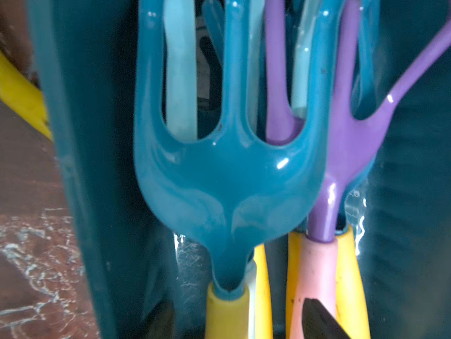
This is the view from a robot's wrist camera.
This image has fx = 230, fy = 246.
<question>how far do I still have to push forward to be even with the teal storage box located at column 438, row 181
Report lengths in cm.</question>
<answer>4.1 cm</answer>
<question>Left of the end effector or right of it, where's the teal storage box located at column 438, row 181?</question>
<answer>Right</answer>
